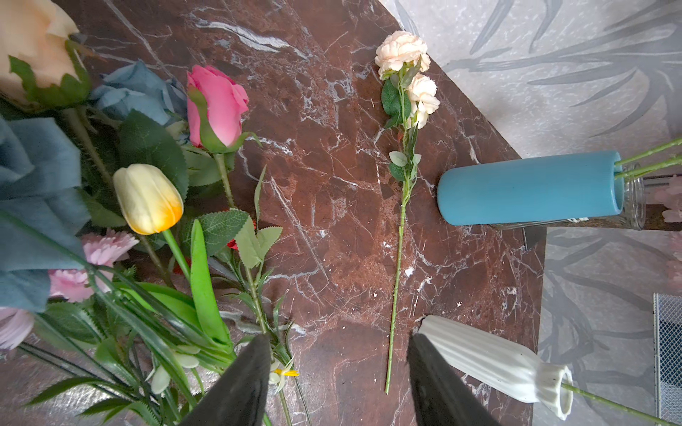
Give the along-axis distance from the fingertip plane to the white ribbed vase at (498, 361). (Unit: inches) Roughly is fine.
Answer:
Roughly 5 inches ahead of the tips.
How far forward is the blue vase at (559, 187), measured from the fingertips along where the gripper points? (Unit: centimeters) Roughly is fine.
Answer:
Looks like 21 centimeters.
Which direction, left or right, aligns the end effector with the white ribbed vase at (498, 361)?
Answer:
The white ribbed vase at (498, 361)? right.
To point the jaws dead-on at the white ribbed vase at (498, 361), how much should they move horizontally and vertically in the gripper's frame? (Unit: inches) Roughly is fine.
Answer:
The gripper should go 8 inches to the right and 8 inches down.
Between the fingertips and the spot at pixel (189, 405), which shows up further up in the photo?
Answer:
In the photo, the fingertips appear further up.
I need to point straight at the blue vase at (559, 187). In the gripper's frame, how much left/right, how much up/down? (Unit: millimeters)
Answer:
The in-plane displacement from the gripper axis to the blue vase at (559, 187) amounts to 275 millimeters to the right and 20 millimeters down.
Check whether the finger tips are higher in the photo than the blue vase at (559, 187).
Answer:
No.
